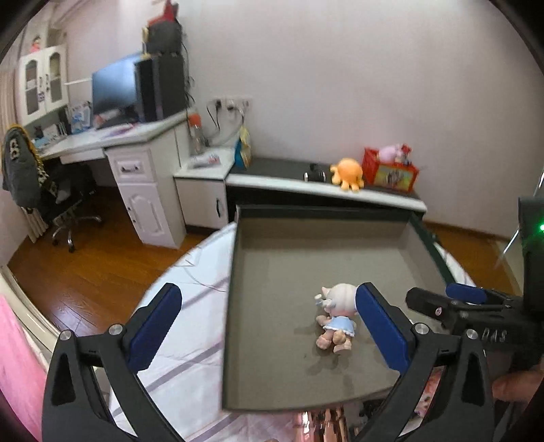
Input: Can you see whether the surface at (239, 345) or the surface at (164, 305) is farther from the camera?
Output: The surface at (239, 345).
Input: Can you see whether the surface at (320, 156) or the surface at (181, 133) is farther from the camera?
Output: The surface at (320, 156).
Input: Can you see whether the surface at (439, 151) or the surface at (319, 227) is farther from the camera?
Output: The surface at (439, 151).
